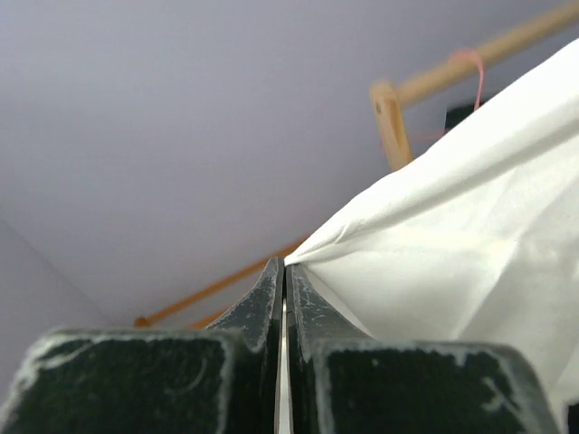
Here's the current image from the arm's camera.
Q1. Pixel 106,244 vs pixel 274,40: is the first one nearer the camera?
A1. No.

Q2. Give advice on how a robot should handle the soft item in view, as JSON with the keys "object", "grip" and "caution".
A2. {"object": "white cloth", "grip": "pinch a fold or edge between the fingertips", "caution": "move slowly so it doesn't snag or slip"}

Q3. What's the camera's distance to pixel 322,180? Reply in plain English.
A3. Its depth is about 689 mm.

Q4. The fabric seen at 452,226 is how far from the camera? Reply in plain English.
A4. 199 mm or so.

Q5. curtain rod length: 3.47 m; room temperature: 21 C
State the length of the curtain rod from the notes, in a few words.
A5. 3.47 m

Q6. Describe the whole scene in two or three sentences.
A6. Two dark gripper fingers reach up from the bottom of the view, with their tips at a piece of white cloth that fills much of the right side. Behind it are light wooden bars, with a thin reddish loop around one of them. The background is a plain, pale grey-lilac surface.

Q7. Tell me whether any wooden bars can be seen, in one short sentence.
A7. Yes, wooden bars can be seen.

Q8. Please verify whether the lens is less than 2000 mm from pixel 285,195.
A8. Yes.

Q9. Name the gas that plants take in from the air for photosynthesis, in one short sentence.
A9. Plants take in carbon dioxide for photosynthesis.

